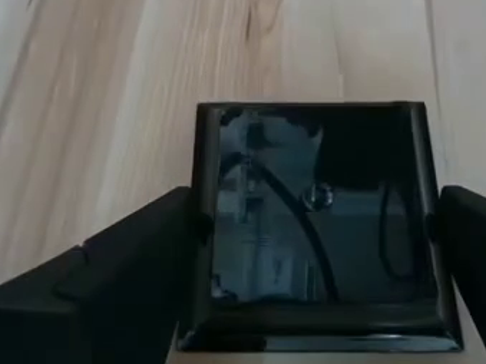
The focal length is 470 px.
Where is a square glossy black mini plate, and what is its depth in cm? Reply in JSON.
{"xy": [317, 225], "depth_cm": 9.5}
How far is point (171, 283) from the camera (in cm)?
8.8
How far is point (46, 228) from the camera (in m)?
0.112
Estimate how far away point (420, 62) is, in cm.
13.1
